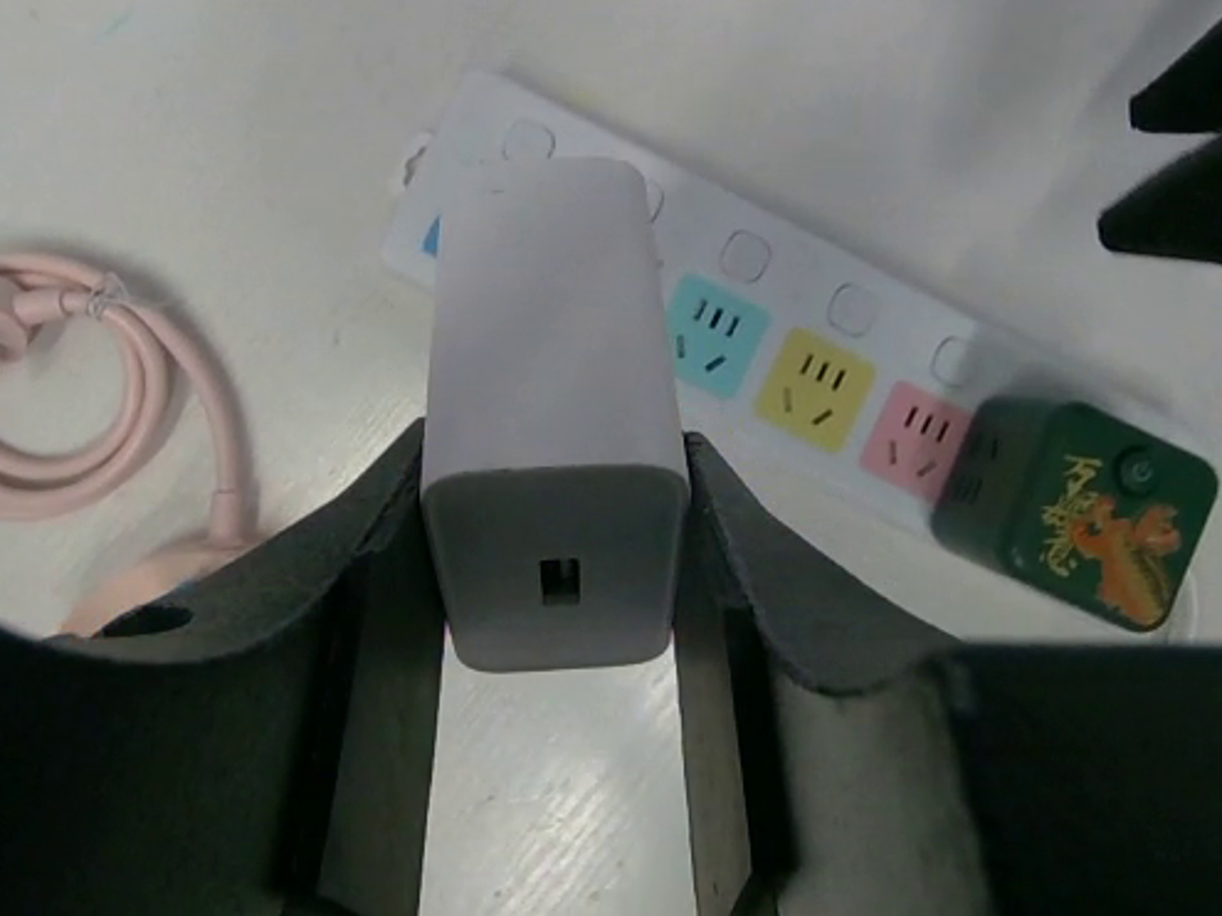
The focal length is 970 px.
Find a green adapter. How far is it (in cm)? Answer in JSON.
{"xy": [1072, 514], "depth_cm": 28.1}
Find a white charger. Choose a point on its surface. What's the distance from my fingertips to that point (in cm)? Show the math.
Where the fingertips would meet: pixel (572, 449), depth ≈ 14.9 cm
White charger: pixel (554, 406), depth ≈ 11.5 cm
Forward = object depth − fingertip depth = 11.5 − 14.9 = -3.4 cm
Right of the fingertips ≈ -0.1 cm
Down from the fingertips ≈ -0.9 cm
Straight-line distance = √(forward² + right² + down²) = √((-3.4)² + (-0.1)² + (-0.9)²) = 3.5 cm
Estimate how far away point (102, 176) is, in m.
0.35
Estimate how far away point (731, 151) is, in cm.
36.6
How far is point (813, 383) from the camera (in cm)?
33.5
